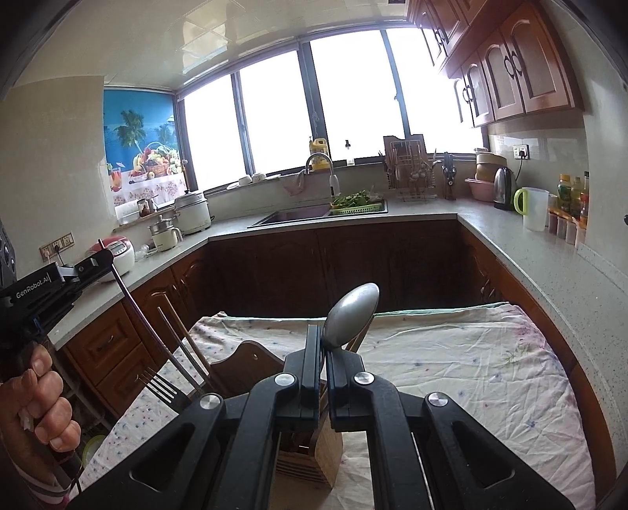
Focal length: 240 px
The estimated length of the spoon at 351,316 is 4 cm.
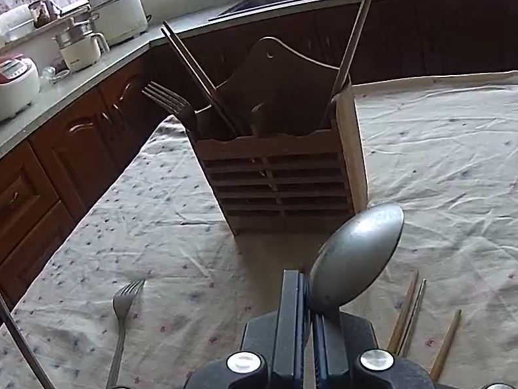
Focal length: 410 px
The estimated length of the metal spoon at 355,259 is 4 cm.
